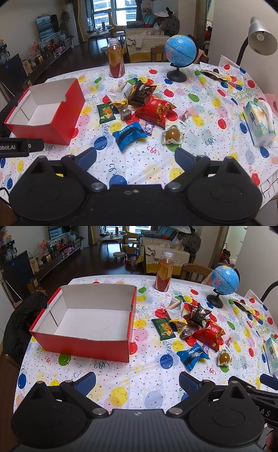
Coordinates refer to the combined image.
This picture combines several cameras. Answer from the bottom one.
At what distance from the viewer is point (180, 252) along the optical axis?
1.552m

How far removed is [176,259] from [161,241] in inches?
32.76

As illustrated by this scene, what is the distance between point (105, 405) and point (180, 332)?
0.317 m

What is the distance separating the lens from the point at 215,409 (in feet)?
0.177

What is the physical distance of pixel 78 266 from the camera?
2321 millimetres

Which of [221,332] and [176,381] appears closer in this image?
[176,381]

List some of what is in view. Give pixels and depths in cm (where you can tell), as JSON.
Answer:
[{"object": "red bag", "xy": [209, 334], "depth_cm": 36.9}, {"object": "empty red box", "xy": [90, 346], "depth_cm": 28.3}, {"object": "green packet", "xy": [164, 328], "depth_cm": 40.9}, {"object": "chair", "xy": [19, 323]}, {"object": "blue packet", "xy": [192, 355], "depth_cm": 33.5}]

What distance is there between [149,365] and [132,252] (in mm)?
3038

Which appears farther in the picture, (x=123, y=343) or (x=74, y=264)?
(x=74, y=264)

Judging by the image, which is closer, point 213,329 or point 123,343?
point 123,343

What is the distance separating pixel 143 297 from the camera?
1.694ft

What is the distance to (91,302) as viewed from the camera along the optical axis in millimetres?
436

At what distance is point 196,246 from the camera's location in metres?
1.474

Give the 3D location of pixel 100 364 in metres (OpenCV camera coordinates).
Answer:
(-0.100, 0.062, 0.339)

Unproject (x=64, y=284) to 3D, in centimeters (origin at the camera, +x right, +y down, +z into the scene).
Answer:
(-128.1, -102.0, 188.1)

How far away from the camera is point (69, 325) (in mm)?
412

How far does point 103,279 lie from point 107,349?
0.461 m

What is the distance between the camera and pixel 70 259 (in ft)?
8.727
